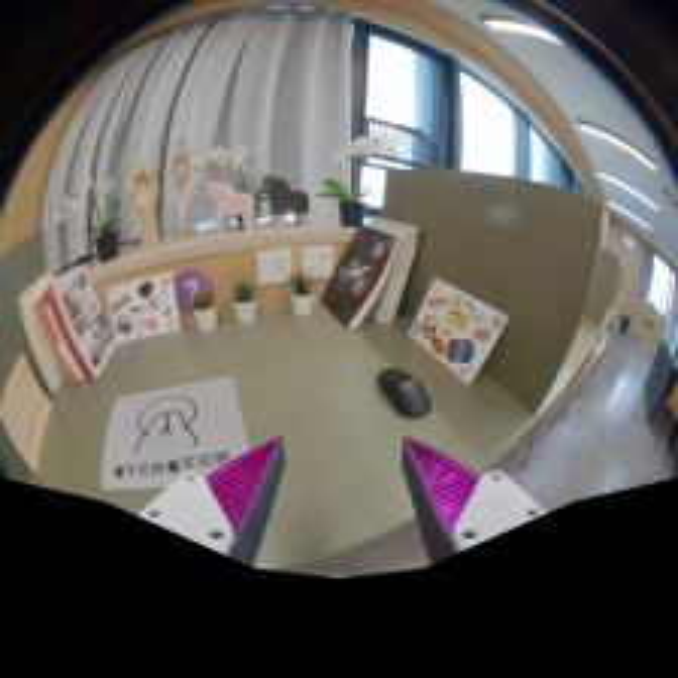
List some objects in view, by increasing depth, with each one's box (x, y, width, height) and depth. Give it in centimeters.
1. gray mouse pad: [103, 378, 145, 112]; 30.6 cm
2. black computer mouse: [378, 369, 52, 49]; 38.7 cm
3. wooden mannequin figure: [127, 160, 33, 88]; 42.1 cm
4. book: [409, 278, 99, 106]; 50.9 cm
5. wooden mannequin figure: [173, 136, 30, 88]; 51.5 cm
6. book: [106, 272, 76, 70]; 51.6 cm
7. white potted orchid: [209, 145, 57, 70]; 54.0 cm
8. book: [369, 218, 52, 106]; 55.8 cm
9. purple round card: [176, 269, 39, 46]; 56.2 cm
10. small potted plant: [191, 291, 27, 39]; 57.0 cm
11. pink horse figurine: [206, 182, 51, 48]; 58.3 cm
12. small potted plant: [233, 281, 24, 43]; 60.1 cm
13. book: [321, 227, 76, 100]; 62.4 cm
14. small potted plant: [291, 272, 24, 43]; 64.4 cm
15. white potted orchid: [318, 136, 79, 91]; 67.8 cm

